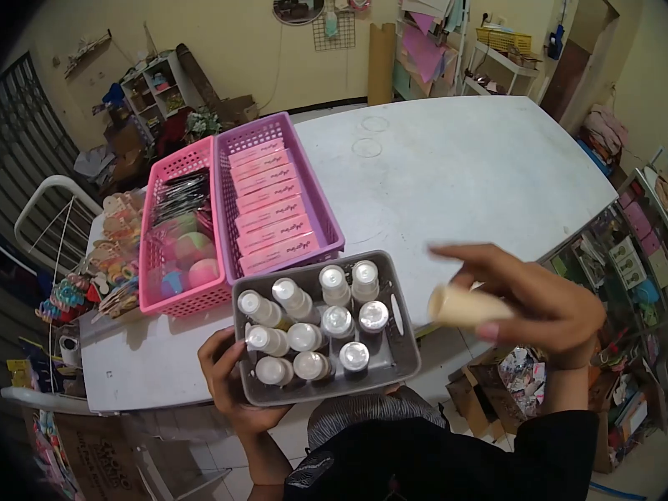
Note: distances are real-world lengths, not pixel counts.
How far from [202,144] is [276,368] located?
0.335 m

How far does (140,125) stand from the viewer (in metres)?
1.449

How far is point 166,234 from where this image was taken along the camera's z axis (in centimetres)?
27.2

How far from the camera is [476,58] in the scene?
3.065 feet

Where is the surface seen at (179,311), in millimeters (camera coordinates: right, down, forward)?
(-182, 72, 256)

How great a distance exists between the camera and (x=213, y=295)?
0.253 meters

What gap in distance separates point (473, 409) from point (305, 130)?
1.070m

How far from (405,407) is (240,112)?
2.067 m

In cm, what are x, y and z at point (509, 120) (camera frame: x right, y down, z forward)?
(38.3, -28.8, 41.5)

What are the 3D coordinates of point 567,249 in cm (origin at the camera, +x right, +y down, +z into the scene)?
(133.7, 0.4, 102.8)

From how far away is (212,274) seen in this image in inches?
9.09

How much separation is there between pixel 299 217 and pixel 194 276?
127mm

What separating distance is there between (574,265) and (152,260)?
6.036 ft

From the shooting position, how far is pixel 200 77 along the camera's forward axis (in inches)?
56.40

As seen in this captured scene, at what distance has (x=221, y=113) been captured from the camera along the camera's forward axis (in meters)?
1.642

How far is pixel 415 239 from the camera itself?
0.307 meters

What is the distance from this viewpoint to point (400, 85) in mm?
1760
